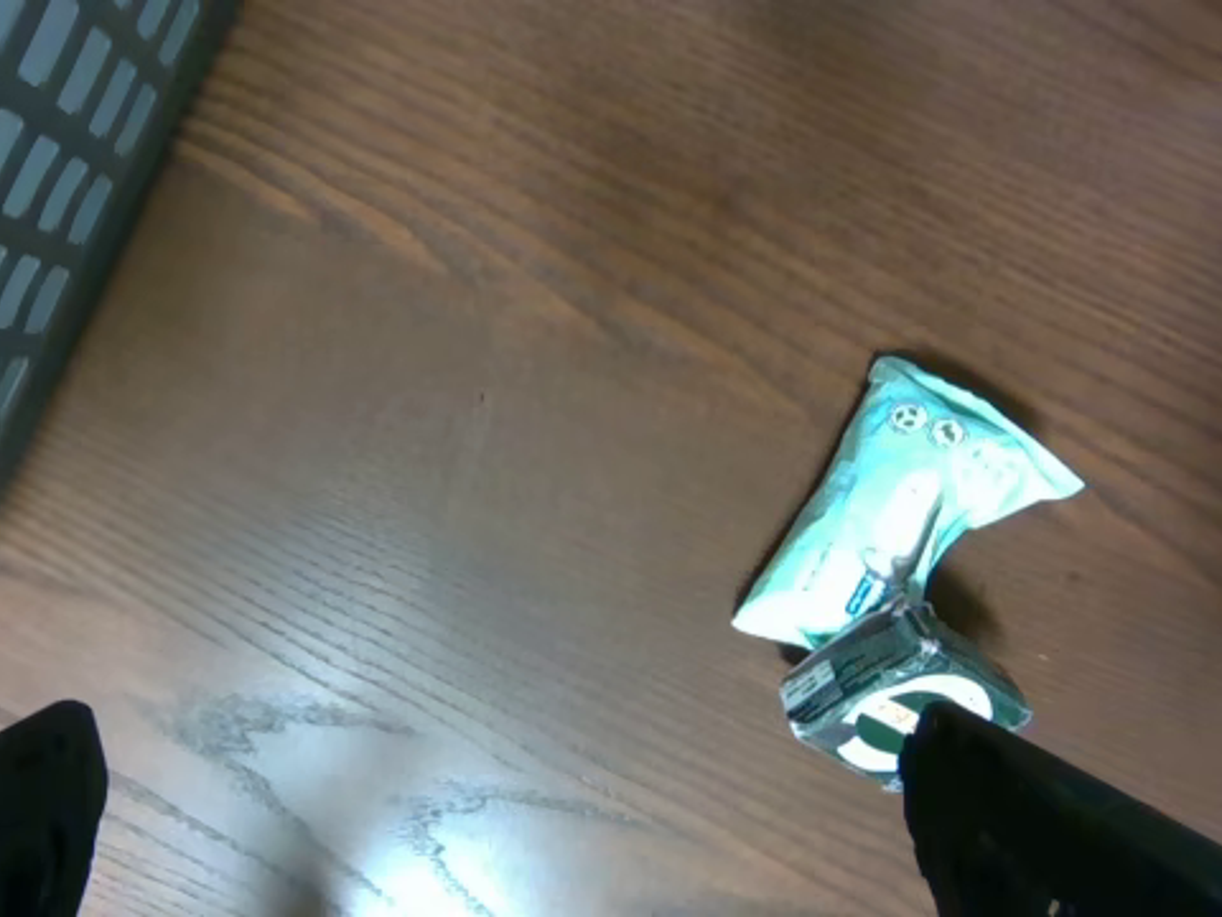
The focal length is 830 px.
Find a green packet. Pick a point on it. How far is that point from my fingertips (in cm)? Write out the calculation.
Where the fingertips would meet: at (485, 753), depth ≈ 9.5 cm
Green packet: at (899, 663), depth ≈ 28.9 cm
Ahead = object depth - fingertip depth = 28.9 - 9.5 = 19.4 cm
Right of the fingertips ≈ 14.4 cm
Down from the fingertips ≈ 3.7 cm
Total distance = sqrt(ahead^2 + right^2 + down^2) = sqrt(19.4^2 + 14.4^2 + 3.7^2) = 24.4 cm
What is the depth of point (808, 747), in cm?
34.3
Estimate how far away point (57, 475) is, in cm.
34.4
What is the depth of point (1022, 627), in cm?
34.0
